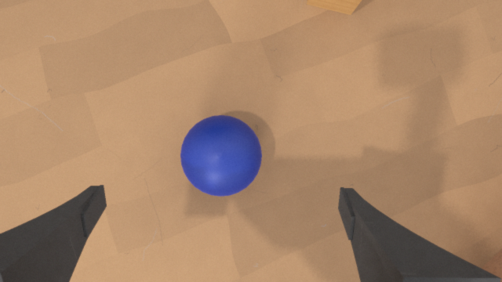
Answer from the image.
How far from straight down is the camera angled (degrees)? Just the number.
3
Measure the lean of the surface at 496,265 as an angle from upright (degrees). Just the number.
0
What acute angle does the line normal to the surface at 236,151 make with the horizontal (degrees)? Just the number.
67
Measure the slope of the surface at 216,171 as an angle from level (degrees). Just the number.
23
